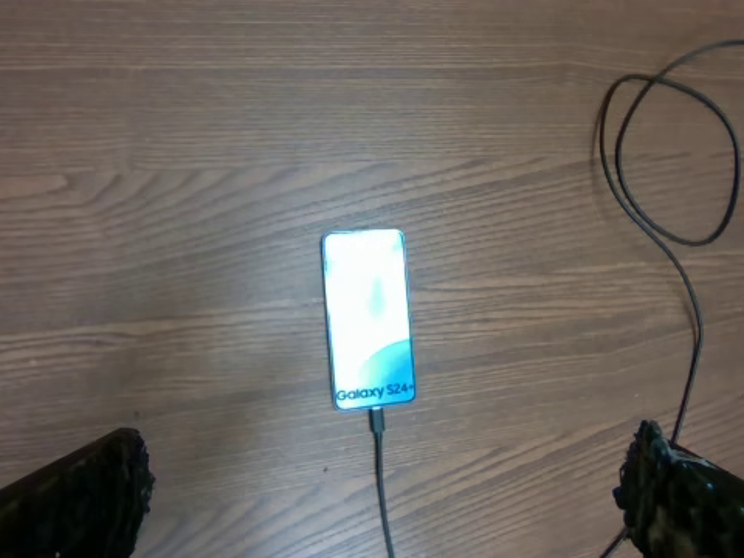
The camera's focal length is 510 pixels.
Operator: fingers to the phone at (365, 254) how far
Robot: Around 366 millimeters
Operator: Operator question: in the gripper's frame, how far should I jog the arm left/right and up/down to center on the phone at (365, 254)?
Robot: 27 millimeters left and 108 millimeters down
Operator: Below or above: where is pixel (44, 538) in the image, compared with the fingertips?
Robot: Below
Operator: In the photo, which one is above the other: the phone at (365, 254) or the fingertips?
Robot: The phone at (365, 254)
